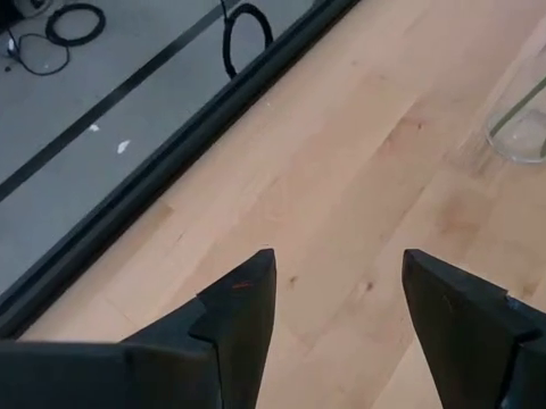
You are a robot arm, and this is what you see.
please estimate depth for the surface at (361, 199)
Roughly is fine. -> 0.26m
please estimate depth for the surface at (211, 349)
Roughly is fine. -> 0.06m
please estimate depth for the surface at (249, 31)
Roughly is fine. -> 1.58m
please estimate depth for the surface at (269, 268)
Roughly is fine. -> 0.09m
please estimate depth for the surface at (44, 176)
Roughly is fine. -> 1.47m
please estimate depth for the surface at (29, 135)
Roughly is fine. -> 1.58m
